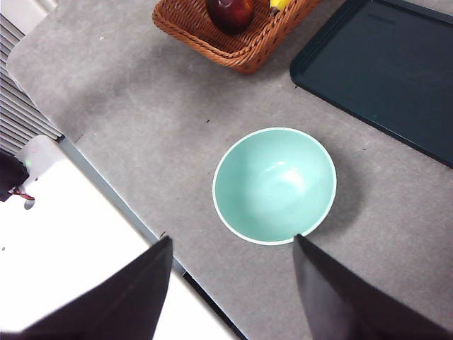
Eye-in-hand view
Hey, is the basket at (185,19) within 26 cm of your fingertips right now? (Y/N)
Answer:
N
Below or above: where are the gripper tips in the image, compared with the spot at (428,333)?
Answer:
above
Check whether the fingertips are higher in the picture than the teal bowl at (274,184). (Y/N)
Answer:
N
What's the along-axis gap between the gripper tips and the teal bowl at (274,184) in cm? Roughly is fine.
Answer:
roughly 23 cm
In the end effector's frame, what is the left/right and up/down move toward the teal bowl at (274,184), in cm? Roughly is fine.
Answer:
right by 5 cm and down by 8 cm
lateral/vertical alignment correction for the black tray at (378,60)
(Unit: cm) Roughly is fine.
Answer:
right by 17 cm and up by 5 cm
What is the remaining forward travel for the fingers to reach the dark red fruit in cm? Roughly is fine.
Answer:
roughly 37 cm
